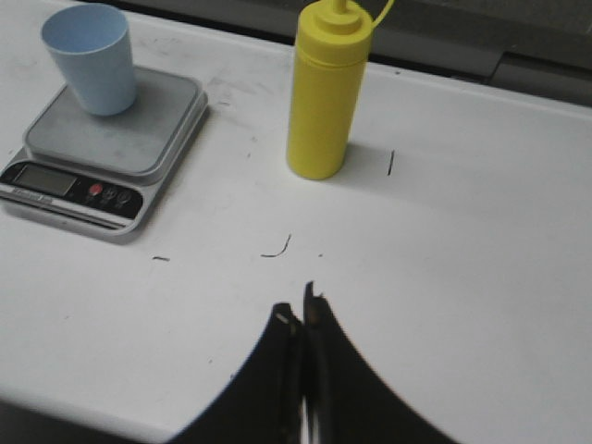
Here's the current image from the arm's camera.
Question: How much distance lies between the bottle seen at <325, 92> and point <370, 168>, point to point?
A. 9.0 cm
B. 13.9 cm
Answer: B.

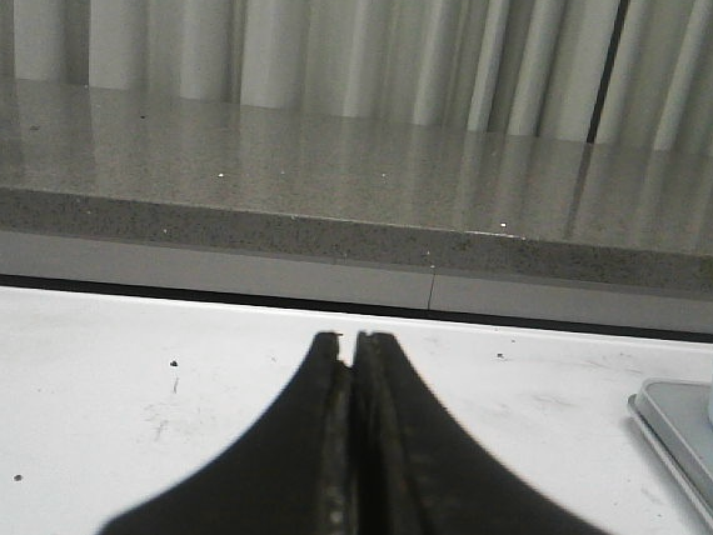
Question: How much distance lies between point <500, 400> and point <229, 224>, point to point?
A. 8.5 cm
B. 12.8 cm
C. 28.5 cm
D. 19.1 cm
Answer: C.

